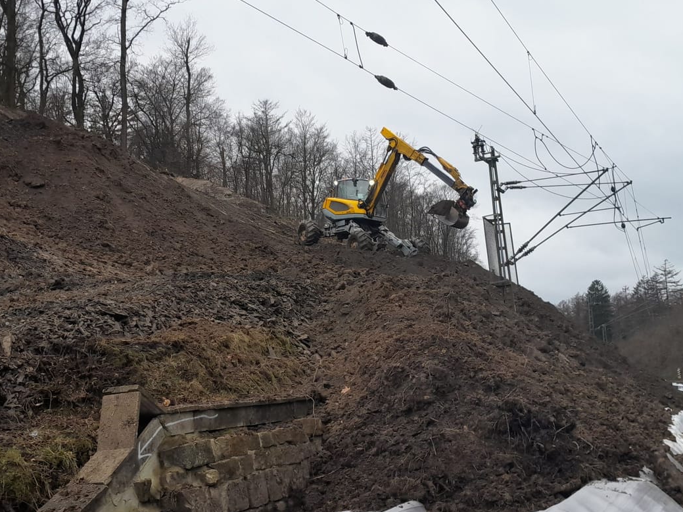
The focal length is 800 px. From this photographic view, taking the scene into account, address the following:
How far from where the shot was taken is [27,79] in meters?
37.1

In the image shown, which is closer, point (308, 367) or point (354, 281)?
point (308, 367)

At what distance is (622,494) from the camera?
8.14 metres

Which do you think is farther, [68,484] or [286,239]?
[286,239]

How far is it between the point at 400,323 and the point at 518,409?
13.5ft

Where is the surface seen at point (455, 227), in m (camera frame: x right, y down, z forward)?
(3.21, -0.82, 22.59)

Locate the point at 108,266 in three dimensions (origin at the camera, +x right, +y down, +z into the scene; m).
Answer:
(-4.86, 0.22, 16.58)

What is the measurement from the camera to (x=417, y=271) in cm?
2178

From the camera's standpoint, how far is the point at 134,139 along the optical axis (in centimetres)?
4144

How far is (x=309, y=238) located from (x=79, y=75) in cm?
1292

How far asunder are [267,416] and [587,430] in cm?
424

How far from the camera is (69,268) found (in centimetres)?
1530

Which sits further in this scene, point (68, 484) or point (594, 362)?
point (594, 362)

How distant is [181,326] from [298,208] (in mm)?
44592

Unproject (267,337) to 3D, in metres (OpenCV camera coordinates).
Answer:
(-1.15, 1.27, 12.38)

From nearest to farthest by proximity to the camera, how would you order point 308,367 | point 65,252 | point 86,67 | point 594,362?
point 308,367 < point 65,252 < point 594,362 < point 86,67

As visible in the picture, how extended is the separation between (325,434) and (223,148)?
45.3m

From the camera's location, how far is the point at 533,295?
28.4 m

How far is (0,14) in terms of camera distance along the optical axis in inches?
1103

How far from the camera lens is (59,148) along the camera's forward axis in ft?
71.0

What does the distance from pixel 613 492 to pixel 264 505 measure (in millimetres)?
3553

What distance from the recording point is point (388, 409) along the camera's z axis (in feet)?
32.2

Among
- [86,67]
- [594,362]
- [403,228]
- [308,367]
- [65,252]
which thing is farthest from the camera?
[403,228]
